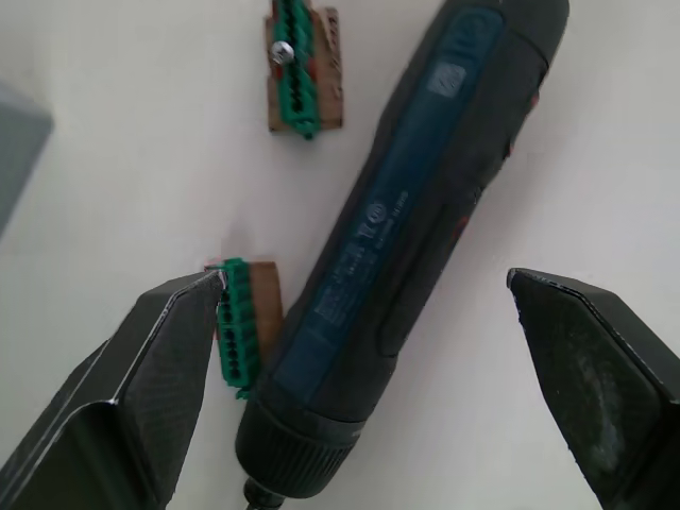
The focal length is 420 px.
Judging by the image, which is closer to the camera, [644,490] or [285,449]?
[644,490]

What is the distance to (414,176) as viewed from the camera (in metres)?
0.12

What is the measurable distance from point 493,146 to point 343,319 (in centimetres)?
6.5

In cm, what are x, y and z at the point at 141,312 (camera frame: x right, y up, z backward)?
(-3.4, -1.0, -7.1)

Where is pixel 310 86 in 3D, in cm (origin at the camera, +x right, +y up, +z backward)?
(-1.0, 5.7, -14.0)

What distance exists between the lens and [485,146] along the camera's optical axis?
0.381 ft

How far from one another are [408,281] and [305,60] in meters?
0.08

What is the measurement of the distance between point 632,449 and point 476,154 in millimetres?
79

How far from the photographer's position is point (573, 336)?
0.07 metres

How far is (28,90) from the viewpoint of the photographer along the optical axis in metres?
0.18

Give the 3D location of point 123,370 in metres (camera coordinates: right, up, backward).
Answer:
(-0.032, -0.017, -0.061)

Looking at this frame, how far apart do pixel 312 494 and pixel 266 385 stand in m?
0.04

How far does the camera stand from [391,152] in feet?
0.39

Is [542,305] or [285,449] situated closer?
[542,305]

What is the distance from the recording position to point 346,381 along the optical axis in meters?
0.12

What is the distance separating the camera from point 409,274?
11.8cm

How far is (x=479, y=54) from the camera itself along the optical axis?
112mm

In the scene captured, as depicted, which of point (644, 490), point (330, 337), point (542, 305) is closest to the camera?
point (644, 490)

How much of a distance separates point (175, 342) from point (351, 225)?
63 mm

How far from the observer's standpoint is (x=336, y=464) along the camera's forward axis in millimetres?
129

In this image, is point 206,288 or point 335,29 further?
point 335,29

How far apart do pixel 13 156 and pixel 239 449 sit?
0.15m

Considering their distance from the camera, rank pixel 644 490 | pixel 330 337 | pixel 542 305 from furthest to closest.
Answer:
1. pixel 330 337
2. pixel 542 305
3. pixel 644 490
